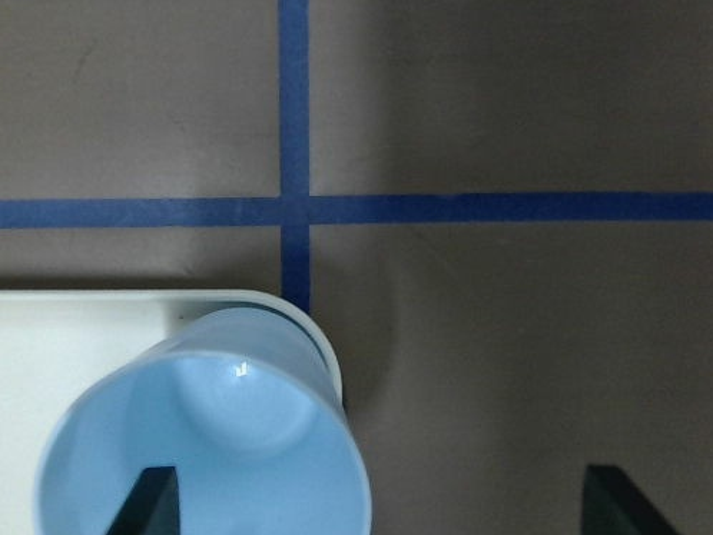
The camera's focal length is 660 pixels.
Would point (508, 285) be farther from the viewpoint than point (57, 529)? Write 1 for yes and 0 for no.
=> 1
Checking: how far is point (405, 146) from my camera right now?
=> 22.5 centimeters
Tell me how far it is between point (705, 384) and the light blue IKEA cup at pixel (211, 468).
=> 17.8 centimeters
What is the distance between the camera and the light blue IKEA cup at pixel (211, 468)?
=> 22.6 centimeters
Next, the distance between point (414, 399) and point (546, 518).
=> 6.8 centimeters
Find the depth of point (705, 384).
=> 24.5 centimeters
